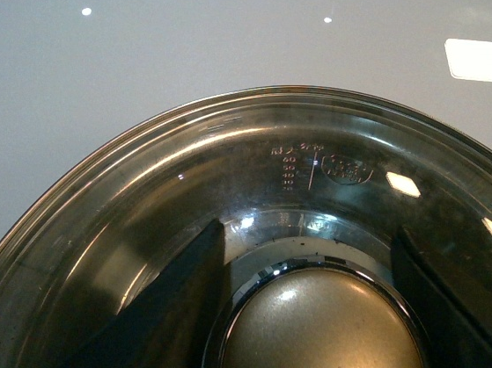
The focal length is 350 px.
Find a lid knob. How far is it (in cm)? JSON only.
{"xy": [314, 320], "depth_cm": 7.7}
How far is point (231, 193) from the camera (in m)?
0.182
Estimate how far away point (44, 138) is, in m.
0.341
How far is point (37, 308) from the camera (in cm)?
12.9
